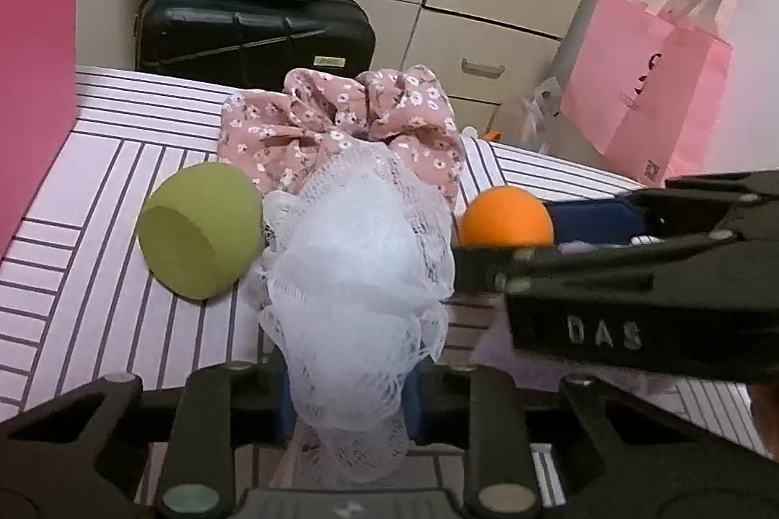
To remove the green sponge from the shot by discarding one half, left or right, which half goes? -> left
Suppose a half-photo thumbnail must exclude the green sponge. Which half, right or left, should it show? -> right
